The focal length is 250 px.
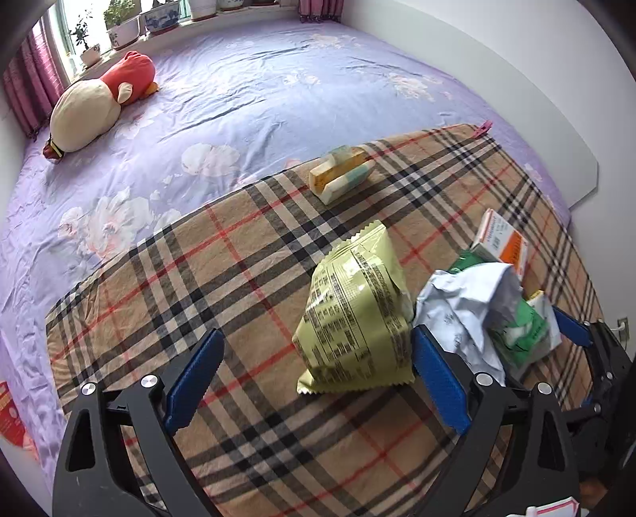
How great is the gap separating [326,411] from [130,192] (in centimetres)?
60.1

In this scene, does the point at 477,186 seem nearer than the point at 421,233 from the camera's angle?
No

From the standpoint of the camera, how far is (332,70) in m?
0.745

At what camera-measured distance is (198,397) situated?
0.078m

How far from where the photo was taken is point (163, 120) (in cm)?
55.6

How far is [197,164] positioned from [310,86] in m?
0.485

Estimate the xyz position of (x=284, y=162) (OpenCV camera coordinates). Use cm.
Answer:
(-7.0, -22.1, 51.0)

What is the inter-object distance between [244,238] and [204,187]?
38.7 cm

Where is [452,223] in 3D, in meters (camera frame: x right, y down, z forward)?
(0.110, -0.031, 0.174)

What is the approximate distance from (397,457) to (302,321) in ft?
0.348

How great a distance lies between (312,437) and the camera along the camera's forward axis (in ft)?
0.355

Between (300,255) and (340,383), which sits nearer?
(340,383)

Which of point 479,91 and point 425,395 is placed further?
point 479,91

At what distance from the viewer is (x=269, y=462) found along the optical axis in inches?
3.91

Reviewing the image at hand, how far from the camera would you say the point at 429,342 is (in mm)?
91

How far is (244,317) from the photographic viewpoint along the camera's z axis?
134mm

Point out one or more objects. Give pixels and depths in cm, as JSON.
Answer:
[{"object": "small carton", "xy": [342, 171], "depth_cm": 15.9}, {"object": "purple sheet", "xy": [247, 91], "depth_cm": 62.8}]

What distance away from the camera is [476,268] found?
105 millimetres
